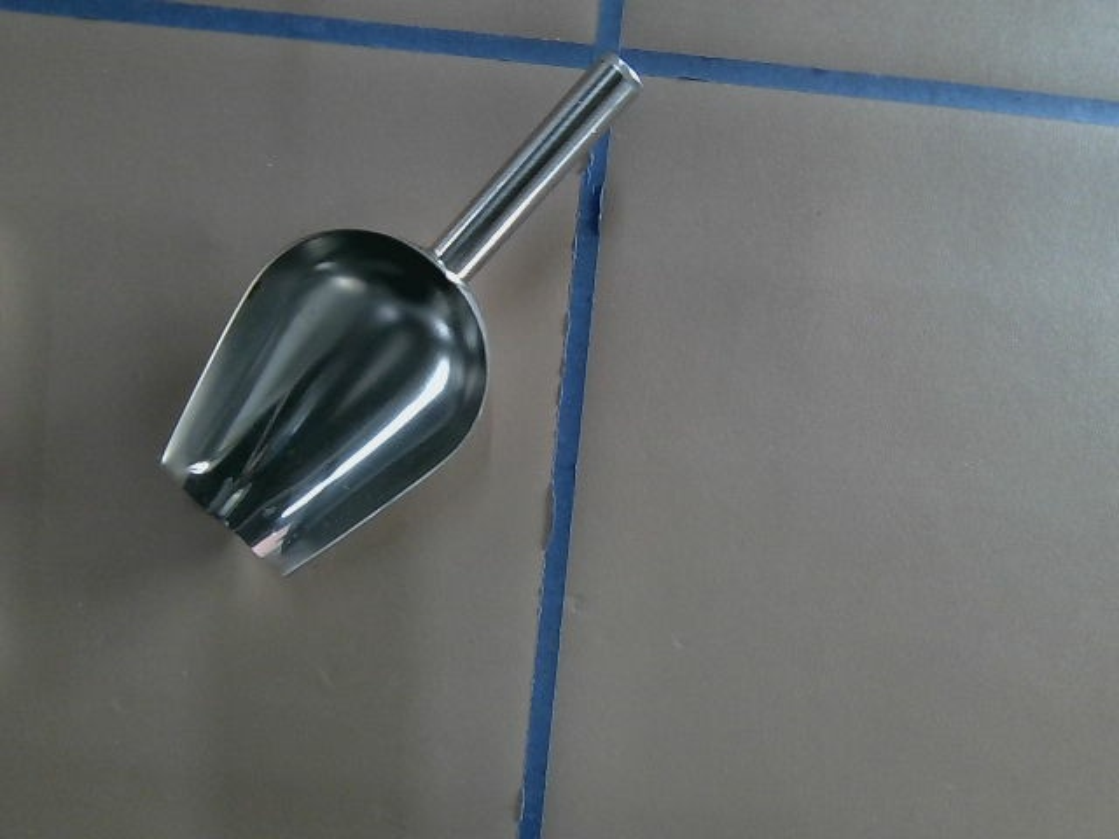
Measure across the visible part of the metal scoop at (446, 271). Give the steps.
Physical size: about 23.3 cm
Edge pixels: (207, 511), (637, 81)
Apparent size = sqrt((637 - 207)^2 + (511 - 81)^2) = 608 px
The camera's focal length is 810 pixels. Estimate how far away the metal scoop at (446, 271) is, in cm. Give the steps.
Depth = focal length * physical size / apparent size = 810 * 23.3 / 608 = 31.0 cm
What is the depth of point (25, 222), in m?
0.331
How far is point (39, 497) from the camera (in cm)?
34.0
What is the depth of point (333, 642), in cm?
34.7
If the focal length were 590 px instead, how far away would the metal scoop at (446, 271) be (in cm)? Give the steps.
Depth = focal length * physical size / apparent size = 590 * 23.3 / 608 = 22.6 cm
